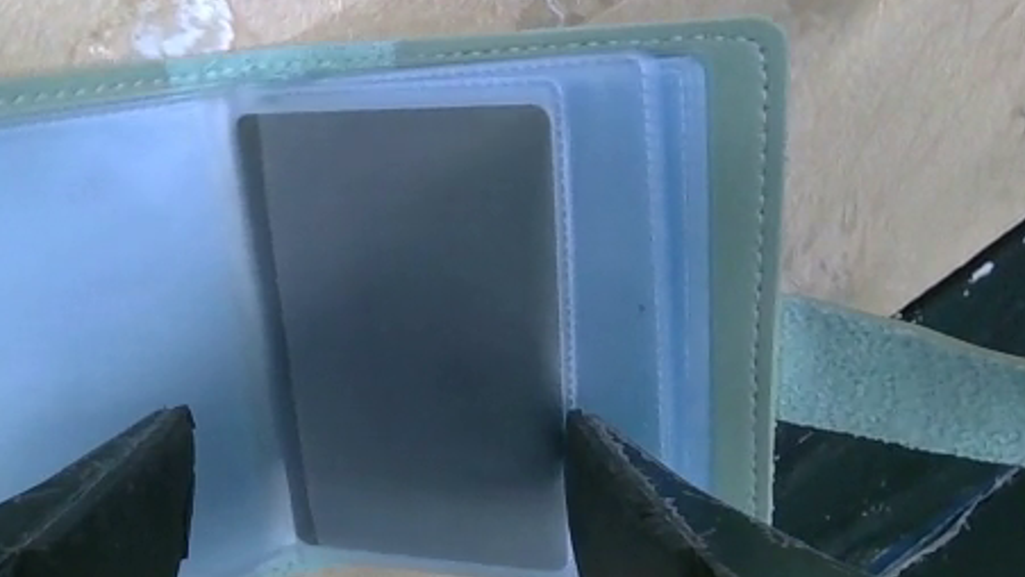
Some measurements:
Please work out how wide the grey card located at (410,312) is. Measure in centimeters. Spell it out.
Five centimetres

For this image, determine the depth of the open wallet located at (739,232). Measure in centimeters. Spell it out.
Thirteen centimetres

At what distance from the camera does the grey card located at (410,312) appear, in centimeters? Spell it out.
Fifteen centimetres

